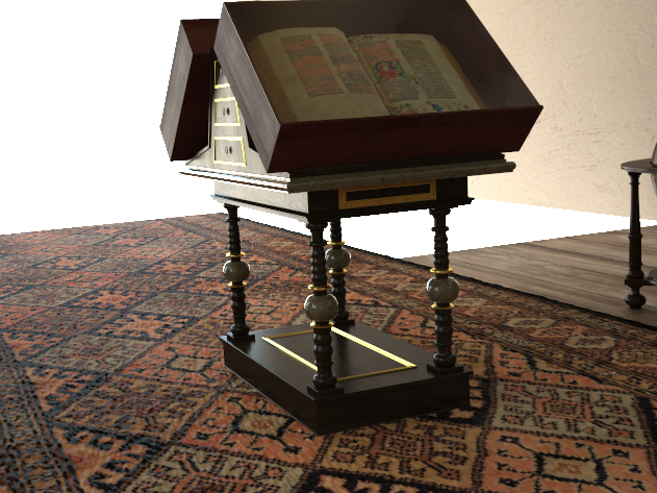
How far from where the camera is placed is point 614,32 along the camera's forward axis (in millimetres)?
10712

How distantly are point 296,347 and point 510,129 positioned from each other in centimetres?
168

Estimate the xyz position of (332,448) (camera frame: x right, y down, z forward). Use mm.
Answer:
(16, 871, 4004)

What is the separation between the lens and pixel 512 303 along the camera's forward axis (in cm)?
662

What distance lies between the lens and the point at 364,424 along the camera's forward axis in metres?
4.25

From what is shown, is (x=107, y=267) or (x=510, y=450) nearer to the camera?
(x=510, y=450)

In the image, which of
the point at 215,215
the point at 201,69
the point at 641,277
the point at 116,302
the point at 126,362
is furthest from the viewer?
the point at 215,215

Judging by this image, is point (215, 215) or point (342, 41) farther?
point (215, 215)

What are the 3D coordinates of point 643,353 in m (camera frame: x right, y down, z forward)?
(1.74, 0.59, 5.24)

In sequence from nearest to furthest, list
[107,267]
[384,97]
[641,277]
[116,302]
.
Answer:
1. [384,97]
2. [641,277]
3. [116,302]
4. [107,267]

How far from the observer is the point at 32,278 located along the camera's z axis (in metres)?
8.60

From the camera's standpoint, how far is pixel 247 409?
457cm

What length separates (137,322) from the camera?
6.57 metres

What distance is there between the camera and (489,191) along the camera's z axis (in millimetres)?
13283

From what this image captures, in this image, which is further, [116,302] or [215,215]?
[215,215]

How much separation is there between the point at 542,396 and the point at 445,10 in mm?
1916

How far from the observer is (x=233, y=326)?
206 inches

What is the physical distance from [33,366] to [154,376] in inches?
34.4

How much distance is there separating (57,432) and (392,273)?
13.5 feet

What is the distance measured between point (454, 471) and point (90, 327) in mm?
3544

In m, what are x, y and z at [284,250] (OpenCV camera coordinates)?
(-0.45, 0.04, 9.54)

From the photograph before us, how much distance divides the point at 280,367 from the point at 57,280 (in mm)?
4428

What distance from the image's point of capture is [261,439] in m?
4.15
